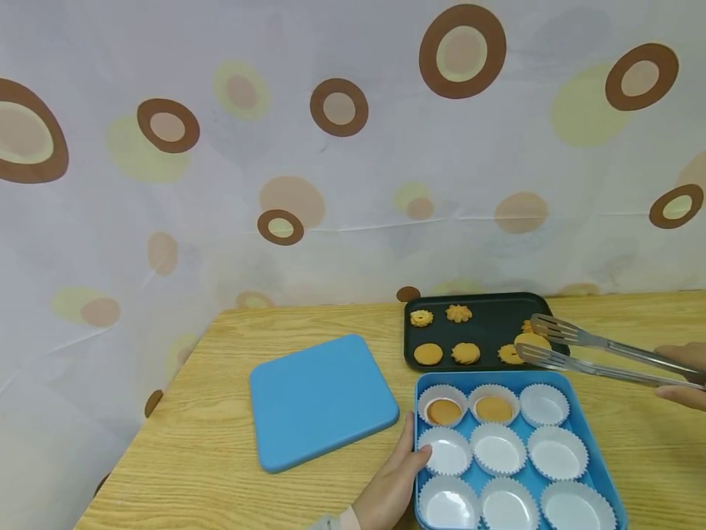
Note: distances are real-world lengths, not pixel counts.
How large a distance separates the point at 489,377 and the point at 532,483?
0.134 m

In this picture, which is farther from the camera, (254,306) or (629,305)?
(254,306)

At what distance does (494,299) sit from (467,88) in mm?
371

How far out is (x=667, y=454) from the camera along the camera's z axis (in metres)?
0.370

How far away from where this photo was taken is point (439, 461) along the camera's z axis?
0.394 meters

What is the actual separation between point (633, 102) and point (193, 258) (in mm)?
686

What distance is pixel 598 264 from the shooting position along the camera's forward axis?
55.1 centimetres

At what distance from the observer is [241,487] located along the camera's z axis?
1.449 feet

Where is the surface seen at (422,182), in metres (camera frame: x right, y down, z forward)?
(0.101, -0.132, 0.521)

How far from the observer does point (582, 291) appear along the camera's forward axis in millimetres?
594

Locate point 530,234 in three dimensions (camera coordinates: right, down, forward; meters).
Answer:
(0.275, -0.053, 0.542)

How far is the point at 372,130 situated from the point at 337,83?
0.237 feet

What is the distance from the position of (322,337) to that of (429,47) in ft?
1.589

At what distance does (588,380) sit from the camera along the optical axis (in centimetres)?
46.5

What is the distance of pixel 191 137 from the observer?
51.8 centimetres

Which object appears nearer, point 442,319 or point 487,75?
point 487,75

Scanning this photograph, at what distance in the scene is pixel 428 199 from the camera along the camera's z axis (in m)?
0.536

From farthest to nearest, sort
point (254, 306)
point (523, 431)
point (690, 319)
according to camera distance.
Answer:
point (254, 306)
point (690, 319)
point (523, 431)

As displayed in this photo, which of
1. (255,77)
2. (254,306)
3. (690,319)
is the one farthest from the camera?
(254,306)

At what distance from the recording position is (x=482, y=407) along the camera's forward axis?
1.453ft

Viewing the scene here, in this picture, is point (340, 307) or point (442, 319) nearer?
point (442, 319)

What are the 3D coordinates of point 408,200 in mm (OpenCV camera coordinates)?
(84, -107, 543)

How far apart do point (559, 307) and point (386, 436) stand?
355 millimetres
